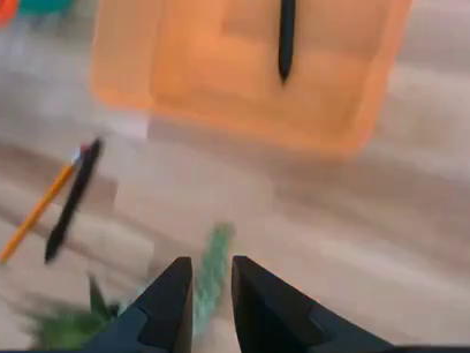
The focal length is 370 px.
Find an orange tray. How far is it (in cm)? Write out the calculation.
Pixel: (184, 67)
Endpoints: (92, 77), (386, 77)
Apparent size = 386 - 92 = 294 px
True size ~ 23.3 cm
Depth = focal length * true size / apparent size = 370 * 23.3 / 294 = 29.3 cm
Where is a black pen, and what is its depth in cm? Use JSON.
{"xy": [55, 238], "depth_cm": 38.4}
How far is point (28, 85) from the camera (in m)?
0.37
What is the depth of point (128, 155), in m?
0.33
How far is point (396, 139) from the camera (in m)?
0.25
